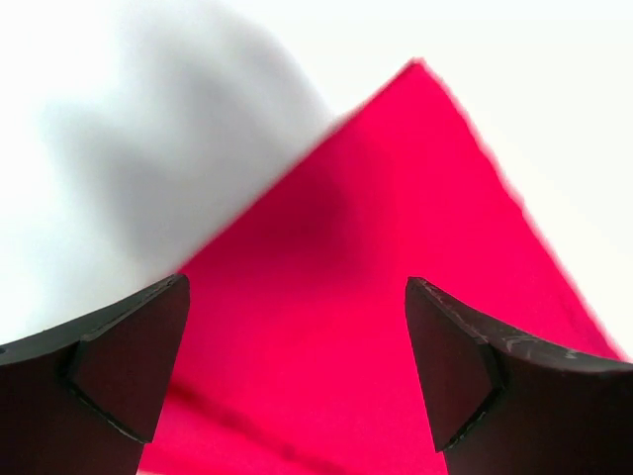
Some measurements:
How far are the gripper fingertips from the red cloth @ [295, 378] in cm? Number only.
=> 12
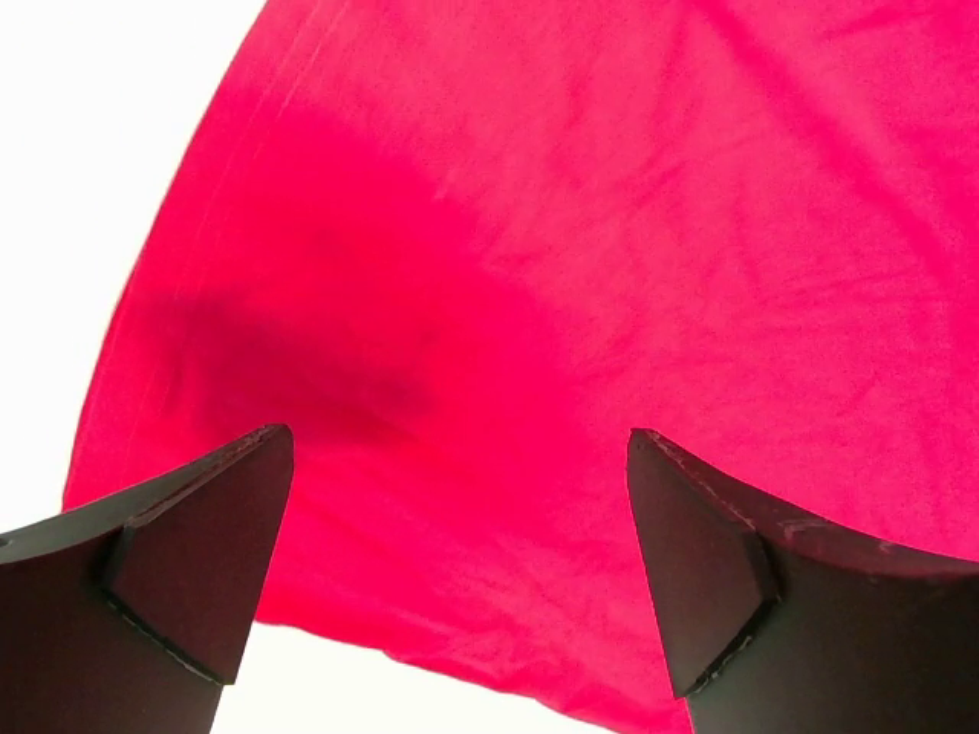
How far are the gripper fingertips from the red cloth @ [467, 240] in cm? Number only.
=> 10
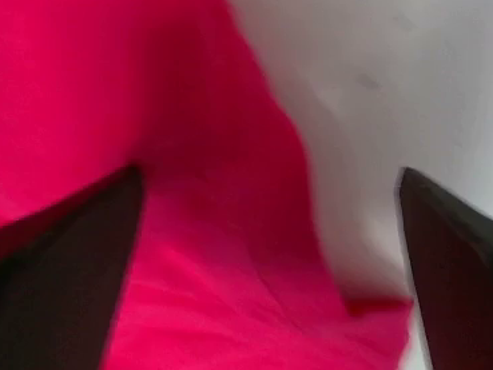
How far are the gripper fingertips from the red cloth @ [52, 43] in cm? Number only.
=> 8
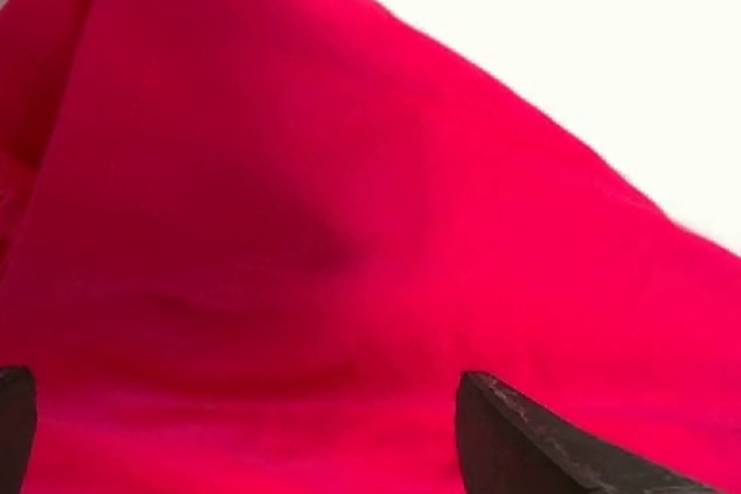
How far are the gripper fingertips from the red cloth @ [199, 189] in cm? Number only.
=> 6
